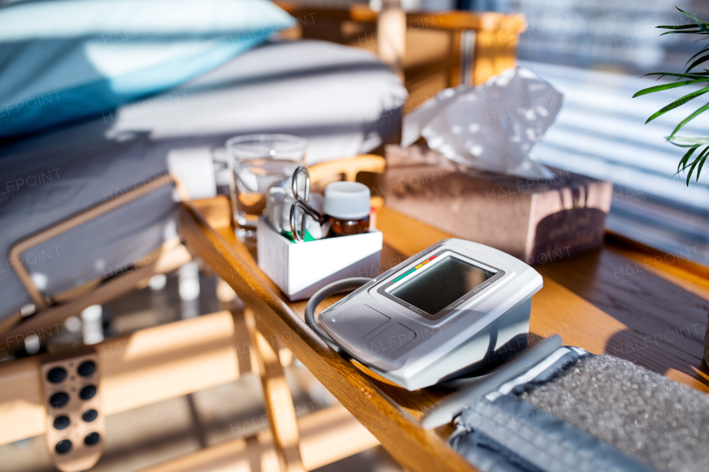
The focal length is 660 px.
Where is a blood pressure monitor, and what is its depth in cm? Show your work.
Location: (437, 313)
Edge pixels: (332, 338), (541, 285)
Size in pixels = sqrt((541 - 332)**2 + (338 - 285)**2) = 216 px
True size ~ 13.6 cm
Depth = focal length * true size / size in pixels = 660 * 13.6 / 216 = 41.6 cm
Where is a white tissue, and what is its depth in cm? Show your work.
Location: (489, 123)
Edge pixels: (401, 134), (556, 115)
Size in pixels = sqrt((556 - 401)**2 + (134 - 115)**2) = 156 px
True size ~ 15.4 cm
Depth = focal length * true size / size in pixels = 660 * 15.4 / 156 = 65.2 cm
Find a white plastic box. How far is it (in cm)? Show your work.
Location: (316, 259)
Edge pixels: (258, 262), (379, 258)
Size in pixels = sqrt((379 - 258)**2 + (262 - 258)**2) = 121 px
True size ~ 9.4 cm
Depth = focal length * true size / size in pixels = 660 * 9.4 / 121 = 51.3 cm
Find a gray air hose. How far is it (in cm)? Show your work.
Location: (324, 295)
Edge pixels: (316, 332), (344, 278)
Size in pixels = sqrt((344 - 316)**2 + (332 - 278)**2) = 61 px
True size ~ 4.5 cm
Depth = focal length * true size / size in pixels = 660 * 4.5 / 61 = 48.7 cm
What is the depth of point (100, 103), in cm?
72.2
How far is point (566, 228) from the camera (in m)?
0.599
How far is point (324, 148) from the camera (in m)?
0.778
